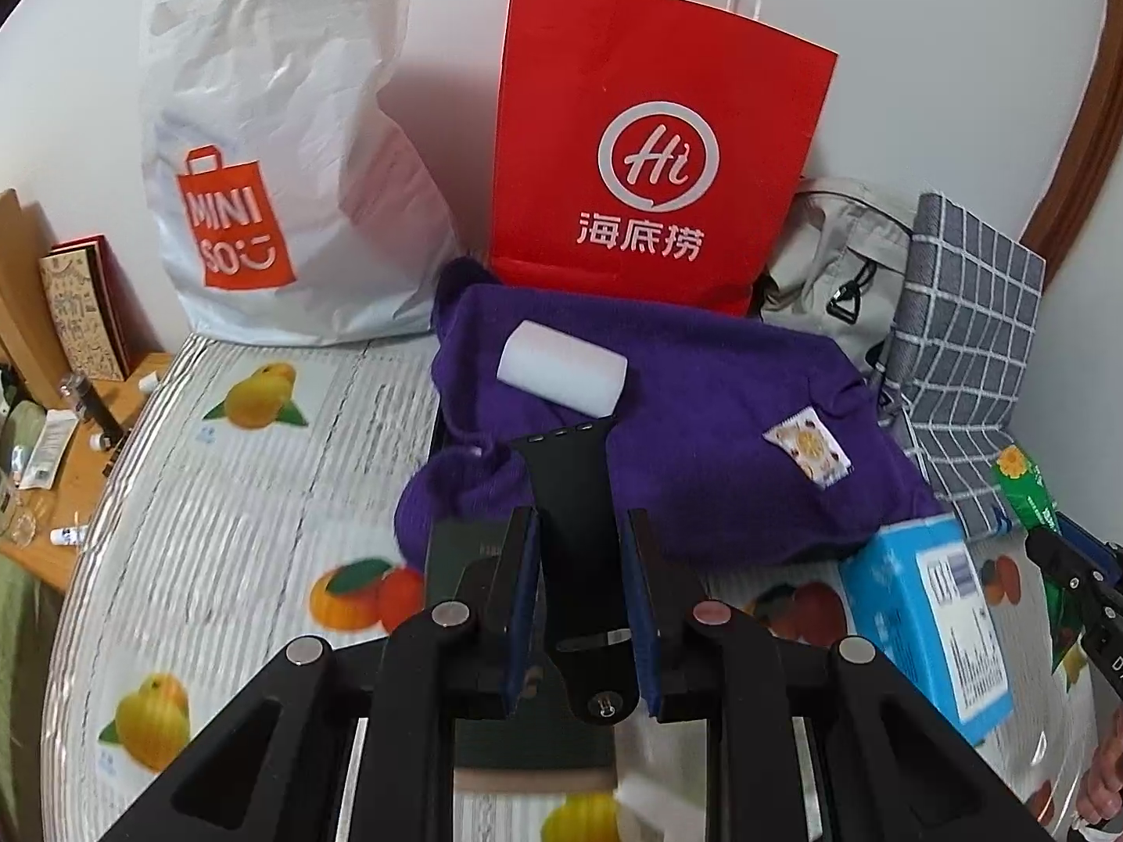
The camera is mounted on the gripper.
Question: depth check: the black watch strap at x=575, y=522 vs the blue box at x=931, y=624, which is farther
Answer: The blue box.

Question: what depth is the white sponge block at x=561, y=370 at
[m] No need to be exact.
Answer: 0.31 metres.

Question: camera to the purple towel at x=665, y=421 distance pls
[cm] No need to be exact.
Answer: 34 centimetres.

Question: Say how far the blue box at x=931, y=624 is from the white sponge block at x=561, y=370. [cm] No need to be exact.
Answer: 28 centimetres.

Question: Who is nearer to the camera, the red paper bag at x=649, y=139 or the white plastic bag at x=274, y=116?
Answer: The white plastic bag.

